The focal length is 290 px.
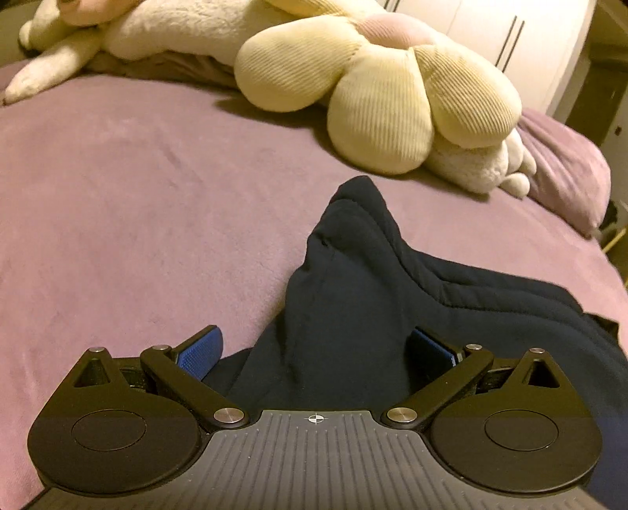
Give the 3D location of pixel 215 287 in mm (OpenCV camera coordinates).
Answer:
(-59, 17, 168)

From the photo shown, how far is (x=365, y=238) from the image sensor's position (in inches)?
6.57

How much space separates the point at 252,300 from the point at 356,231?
0.239 ft

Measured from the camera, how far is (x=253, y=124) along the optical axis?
371 millimetres

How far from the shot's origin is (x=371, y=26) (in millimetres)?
347

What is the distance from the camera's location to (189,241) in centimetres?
18.8

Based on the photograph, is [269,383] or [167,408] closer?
[167,408]

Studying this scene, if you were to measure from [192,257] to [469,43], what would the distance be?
205.3 centimetres

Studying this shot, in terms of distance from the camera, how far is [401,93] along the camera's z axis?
0.32 metres

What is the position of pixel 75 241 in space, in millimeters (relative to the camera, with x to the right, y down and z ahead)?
(-163, -12, 152)

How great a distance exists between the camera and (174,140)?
11.23 inches

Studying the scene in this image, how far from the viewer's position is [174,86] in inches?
17.43

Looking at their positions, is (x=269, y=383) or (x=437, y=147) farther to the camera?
(x=437, y=147)

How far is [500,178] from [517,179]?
0.18 metres

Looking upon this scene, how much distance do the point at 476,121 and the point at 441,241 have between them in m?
0.19

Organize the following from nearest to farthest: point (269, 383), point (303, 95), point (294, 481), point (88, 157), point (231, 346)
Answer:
point (294, 481) → point (269, 383) → point (231, 346) → point (88, 157) → point (303, 95)

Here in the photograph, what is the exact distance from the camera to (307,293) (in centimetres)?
15.1

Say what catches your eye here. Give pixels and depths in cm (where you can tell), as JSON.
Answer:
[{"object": "purple bed cover", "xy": [138, 203], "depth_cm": 19.8}, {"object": "dark navy garment", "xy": [392, 305]}, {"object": "cream flower-shaped plush", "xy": [385, 99], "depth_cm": 32.8}]
